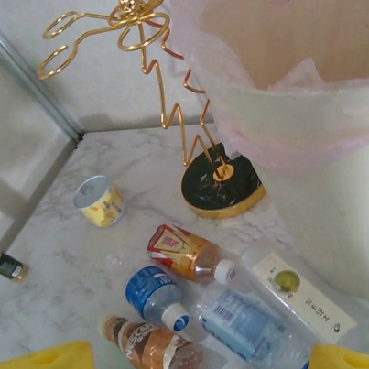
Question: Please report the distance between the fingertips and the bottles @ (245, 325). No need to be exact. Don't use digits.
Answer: thirty centimetres

